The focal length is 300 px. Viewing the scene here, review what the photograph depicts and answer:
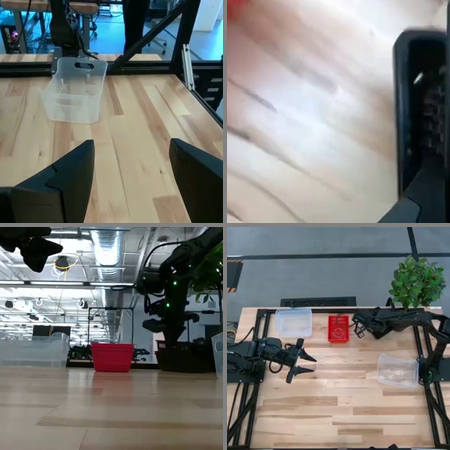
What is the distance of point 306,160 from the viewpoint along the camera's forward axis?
174 millimetres

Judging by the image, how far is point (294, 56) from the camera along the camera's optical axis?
0.18 meters

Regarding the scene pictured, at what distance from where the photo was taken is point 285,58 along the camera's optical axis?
181 millimetres

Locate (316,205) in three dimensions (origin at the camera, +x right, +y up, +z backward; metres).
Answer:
(-0.011, -0.051, -0.171)

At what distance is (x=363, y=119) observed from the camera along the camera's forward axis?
0.584 ft

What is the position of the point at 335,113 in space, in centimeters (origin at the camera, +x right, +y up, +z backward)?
(-0.1, -0.1, -17.8)

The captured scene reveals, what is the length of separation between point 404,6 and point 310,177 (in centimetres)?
11.7

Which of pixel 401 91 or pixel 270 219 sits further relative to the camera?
pixel 270 219

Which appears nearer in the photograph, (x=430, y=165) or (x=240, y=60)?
(x=430, y=165)

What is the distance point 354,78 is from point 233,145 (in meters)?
0.07

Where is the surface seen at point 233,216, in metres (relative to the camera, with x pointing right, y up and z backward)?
(-0.052, -0.054, -0.169)

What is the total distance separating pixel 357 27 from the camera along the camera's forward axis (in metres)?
0.18

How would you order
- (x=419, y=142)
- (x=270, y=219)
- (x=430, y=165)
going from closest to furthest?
(x=430, y=165) → (x=419, y=142) → (x=270, y=219)

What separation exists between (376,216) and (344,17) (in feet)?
0.39

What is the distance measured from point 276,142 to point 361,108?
0.162ft

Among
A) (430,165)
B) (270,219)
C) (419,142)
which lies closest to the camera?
(430,165)

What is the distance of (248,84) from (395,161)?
91 millimetres

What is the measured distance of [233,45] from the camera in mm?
181

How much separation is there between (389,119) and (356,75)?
0.03m

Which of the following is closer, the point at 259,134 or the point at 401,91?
the point at 401,91

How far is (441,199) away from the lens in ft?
0.23

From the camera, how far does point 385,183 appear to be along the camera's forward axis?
173 millimetres

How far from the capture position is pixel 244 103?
17.7cm
